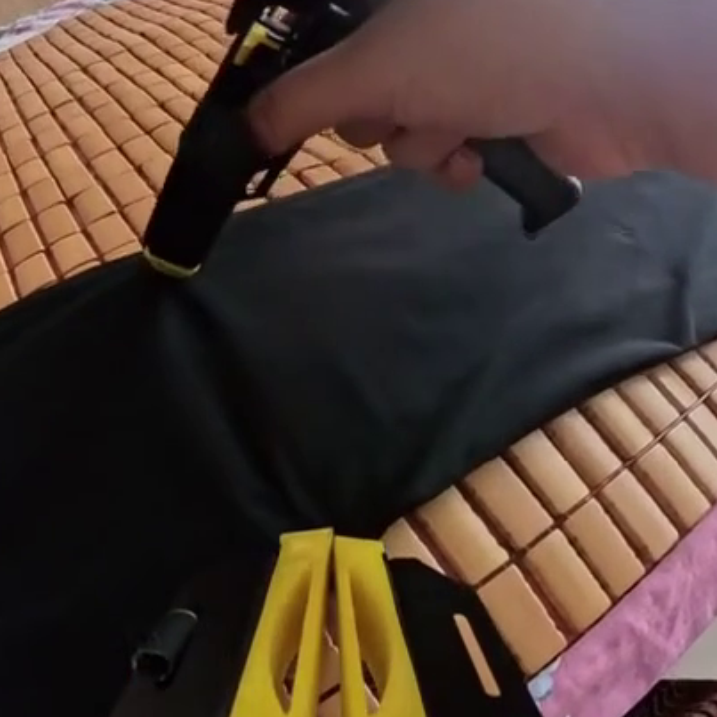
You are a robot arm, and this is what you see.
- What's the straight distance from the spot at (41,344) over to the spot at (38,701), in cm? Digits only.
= 16.0
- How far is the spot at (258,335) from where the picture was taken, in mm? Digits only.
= 225
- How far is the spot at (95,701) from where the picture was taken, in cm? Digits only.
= 12.7
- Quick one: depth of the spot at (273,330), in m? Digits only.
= 0.227
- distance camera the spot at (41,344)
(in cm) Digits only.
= 21.6
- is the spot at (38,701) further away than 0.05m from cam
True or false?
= True
